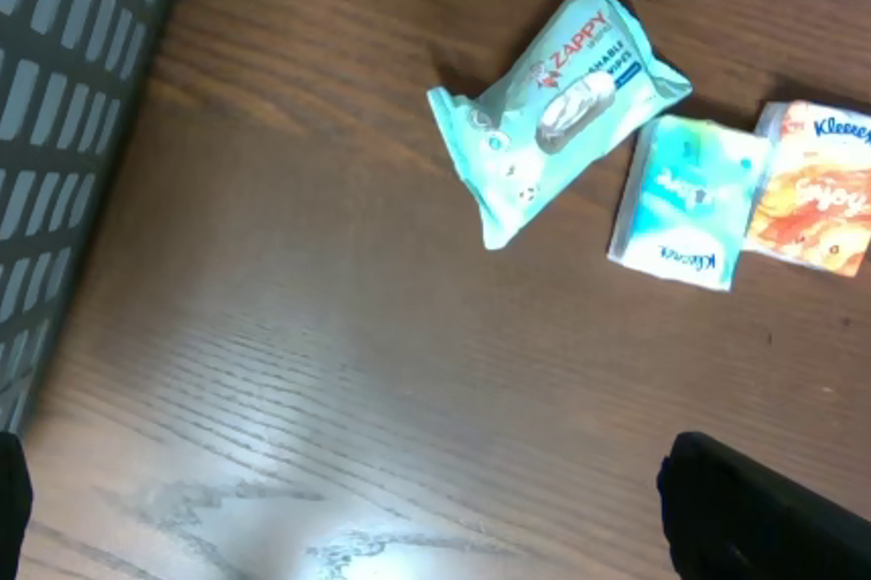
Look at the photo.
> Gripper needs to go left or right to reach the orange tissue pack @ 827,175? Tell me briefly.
Should be right.
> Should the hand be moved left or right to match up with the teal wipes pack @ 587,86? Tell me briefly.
Right for the teal wipes pack @ 587,86.
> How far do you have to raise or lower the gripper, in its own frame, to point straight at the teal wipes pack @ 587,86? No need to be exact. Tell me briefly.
Looks like 4 millimeters up.
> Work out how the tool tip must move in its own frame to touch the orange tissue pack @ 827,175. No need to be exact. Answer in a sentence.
Move the gripper 222 millimeters right, 32 millimeters down and 209 millimeters forward.
